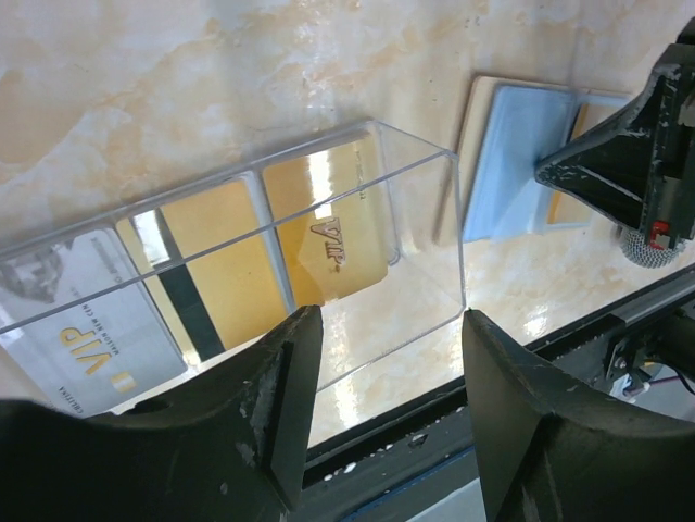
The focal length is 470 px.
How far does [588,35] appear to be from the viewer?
278 mm

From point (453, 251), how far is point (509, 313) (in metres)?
0.102

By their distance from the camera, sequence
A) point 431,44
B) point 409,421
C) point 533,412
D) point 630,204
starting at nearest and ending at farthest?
1. point 533,412
2. point 431,44
3. point 630,204
4. point 409,421

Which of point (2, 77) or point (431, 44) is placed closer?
point (2, 77)

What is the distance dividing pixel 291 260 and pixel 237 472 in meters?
0.175

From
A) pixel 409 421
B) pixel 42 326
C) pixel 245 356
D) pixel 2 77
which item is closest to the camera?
pixel 245 356

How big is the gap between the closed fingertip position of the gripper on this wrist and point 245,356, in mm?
58

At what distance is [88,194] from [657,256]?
1.327 feet

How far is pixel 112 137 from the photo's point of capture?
0.193m

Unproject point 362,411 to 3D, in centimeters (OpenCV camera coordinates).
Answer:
(1.2, 11.1, 34.5)

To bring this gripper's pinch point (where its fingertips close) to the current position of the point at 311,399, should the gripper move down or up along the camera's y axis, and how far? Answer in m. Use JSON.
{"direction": "down", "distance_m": 0.018}

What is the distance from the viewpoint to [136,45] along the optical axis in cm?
18.2

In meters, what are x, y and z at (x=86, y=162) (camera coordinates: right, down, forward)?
(-0.102, -0.039, 0.193)

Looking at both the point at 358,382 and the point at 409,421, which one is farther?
the point at 409,421

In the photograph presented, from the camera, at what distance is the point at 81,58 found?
17.7 centimetres

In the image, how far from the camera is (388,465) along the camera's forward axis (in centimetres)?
39.0

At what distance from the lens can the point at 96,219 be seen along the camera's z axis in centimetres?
20.5

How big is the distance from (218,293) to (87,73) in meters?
0.106

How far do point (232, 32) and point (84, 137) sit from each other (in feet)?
0.234

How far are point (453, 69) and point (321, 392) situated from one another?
0.215 m

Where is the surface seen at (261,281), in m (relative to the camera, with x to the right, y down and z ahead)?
(-0.043, 0.010, 0.242)

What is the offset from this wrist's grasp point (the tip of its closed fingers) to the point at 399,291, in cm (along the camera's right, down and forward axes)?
(2.1, 0.1, 15.6)

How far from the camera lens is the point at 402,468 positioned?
401 mm

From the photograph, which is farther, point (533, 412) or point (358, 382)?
point (358, 382)

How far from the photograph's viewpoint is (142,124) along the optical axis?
0.196 m

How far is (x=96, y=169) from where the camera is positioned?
0.642ft

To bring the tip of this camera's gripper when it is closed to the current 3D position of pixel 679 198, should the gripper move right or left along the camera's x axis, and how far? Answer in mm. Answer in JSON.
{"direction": "right", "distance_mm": 147}
